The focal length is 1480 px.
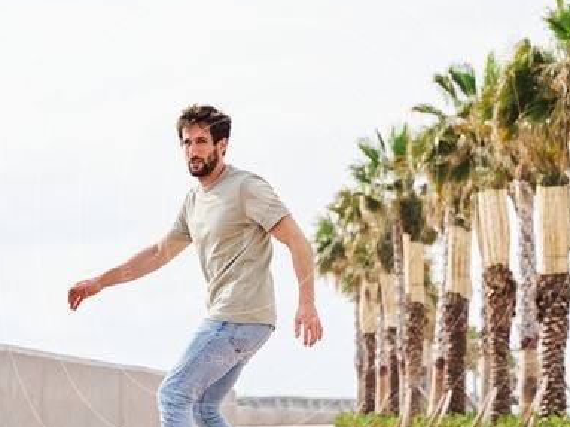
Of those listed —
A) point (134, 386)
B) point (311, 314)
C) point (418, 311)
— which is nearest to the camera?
point (311, 314)

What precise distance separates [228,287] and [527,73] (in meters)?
21.1

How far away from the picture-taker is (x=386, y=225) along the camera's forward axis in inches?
1883

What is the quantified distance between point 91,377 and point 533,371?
18.6 metres

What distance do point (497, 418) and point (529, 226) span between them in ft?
14.5

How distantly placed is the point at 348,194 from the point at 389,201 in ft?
6.69

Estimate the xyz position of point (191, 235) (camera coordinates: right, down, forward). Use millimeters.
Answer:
(-441, 105, 6961)

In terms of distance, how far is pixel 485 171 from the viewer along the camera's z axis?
116 feet

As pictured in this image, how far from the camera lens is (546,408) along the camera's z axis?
29425 millimetres

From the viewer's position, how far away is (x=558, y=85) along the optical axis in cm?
2601

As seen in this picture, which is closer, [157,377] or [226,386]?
[226,386]

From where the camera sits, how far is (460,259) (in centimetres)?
4036

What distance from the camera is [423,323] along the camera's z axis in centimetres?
4508

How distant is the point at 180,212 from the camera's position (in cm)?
705

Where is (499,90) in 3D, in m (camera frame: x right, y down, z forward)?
(3.98, -2.29, 27.69)

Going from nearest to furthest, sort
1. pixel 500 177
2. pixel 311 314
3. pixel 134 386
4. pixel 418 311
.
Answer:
pixel 311 314 → pixel 134 386 → pixel 500 177 → pixel 418 311

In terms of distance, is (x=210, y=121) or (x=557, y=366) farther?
(x=557, y=366)

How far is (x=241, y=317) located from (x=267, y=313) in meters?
0.13

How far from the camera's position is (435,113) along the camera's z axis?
36298 millimetres

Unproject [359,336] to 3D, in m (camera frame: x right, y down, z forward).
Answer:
(3.64, 6.05, 72.58)

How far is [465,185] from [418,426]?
20.7 ft

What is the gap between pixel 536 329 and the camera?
3152 cm

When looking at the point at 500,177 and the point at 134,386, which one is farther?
the point at 500,177
